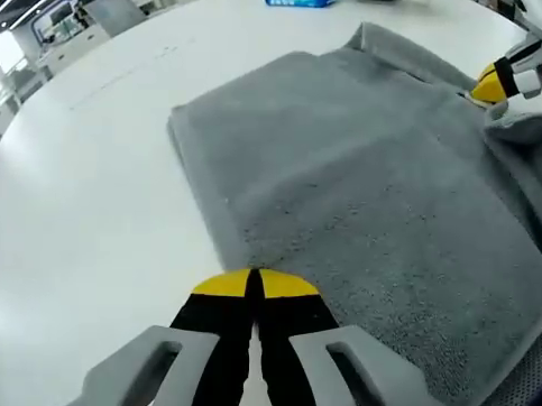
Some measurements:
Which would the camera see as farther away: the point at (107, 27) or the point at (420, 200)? point at (107, 27)
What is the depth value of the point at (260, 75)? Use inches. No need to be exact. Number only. 8
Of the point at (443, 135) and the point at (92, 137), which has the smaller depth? point at (443, 135)
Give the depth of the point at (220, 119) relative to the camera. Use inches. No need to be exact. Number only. 7
